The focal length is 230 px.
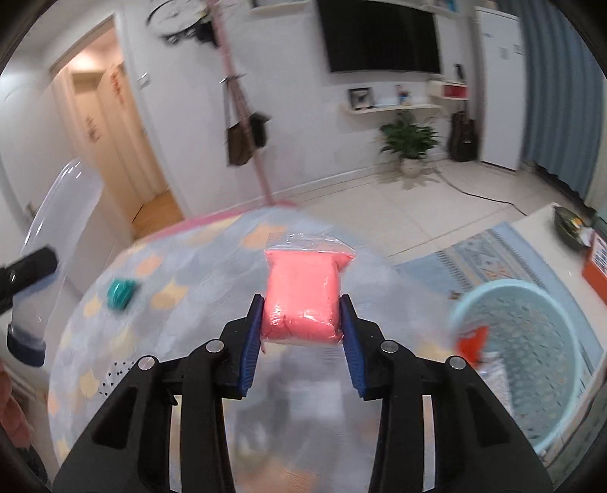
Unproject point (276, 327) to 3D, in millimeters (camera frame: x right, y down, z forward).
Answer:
(-13, 37, 102)

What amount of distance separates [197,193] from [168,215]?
0.805m

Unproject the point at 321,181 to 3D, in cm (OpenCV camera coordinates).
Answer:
(14.0, -52.5, 182.7)

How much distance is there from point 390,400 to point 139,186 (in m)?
3.480

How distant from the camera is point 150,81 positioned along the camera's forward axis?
1.018 m

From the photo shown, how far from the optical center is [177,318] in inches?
9.04

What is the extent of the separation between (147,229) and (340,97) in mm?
2226

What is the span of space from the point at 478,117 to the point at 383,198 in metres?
1.560

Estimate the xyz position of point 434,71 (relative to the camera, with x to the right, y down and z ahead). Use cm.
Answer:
(111.2, -148.7, 132.0)

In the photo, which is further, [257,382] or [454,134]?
[454,134]

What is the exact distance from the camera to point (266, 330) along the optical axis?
10.4 centimetres

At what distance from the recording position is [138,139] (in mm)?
2267

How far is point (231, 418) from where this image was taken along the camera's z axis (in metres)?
0.145

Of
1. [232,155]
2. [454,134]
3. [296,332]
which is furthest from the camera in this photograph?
[454,134]

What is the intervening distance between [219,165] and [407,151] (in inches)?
56.11

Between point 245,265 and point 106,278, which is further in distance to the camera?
point 106,278

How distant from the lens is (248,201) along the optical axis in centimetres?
180.5

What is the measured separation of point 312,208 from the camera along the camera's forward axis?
166.5 centimetres

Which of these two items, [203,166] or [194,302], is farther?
[203,166]

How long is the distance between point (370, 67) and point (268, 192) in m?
1.205

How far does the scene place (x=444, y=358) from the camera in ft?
0.475

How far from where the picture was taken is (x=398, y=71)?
4.387 ft

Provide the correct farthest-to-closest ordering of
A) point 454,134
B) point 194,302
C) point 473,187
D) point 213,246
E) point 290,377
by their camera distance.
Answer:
point 454,134, point 473,187, point 213,246, point 194,302, point 290,377
